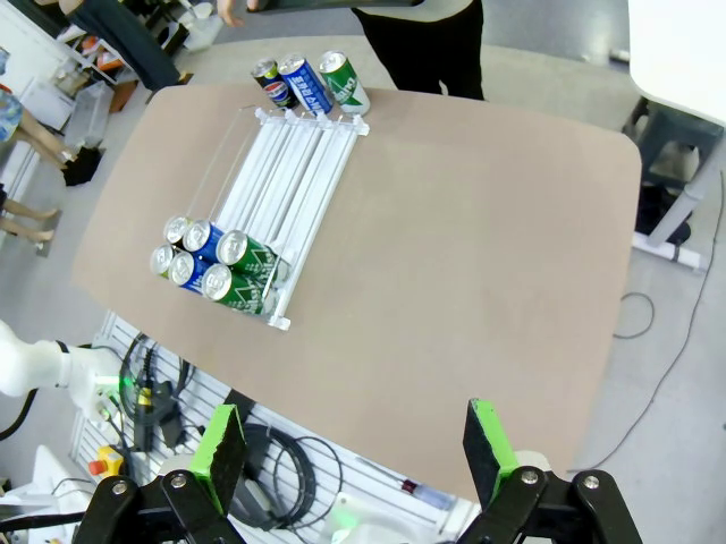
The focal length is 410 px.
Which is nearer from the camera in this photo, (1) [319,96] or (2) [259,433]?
(1) [319,96]

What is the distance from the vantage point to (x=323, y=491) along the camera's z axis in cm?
69.8

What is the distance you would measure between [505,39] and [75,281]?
6.678 feet

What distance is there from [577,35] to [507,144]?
1.610 m

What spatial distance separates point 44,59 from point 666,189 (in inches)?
175.76

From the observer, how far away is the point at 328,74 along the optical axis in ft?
1.965

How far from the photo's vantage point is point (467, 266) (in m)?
0.577

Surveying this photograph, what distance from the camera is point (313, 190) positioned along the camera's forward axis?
690 millimetres

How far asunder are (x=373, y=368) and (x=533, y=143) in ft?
1.402

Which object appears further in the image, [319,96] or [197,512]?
[319,96]

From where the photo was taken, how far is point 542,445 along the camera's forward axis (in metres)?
0.479

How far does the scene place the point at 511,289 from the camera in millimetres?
548

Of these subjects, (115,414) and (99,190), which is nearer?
(115,414)

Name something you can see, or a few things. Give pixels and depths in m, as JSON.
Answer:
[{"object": "rack", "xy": [284, 181], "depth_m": 0.718}]

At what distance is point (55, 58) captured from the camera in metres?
2.533

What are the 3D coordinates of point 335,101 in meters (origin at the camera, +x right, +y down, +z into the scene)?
(-0.055, -0.345, 0.740)

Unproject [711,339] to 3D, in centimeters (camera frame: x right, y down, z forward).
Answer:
(129.3, 21.7, 113.0)

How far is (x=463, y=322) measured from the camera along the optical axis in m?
0.558
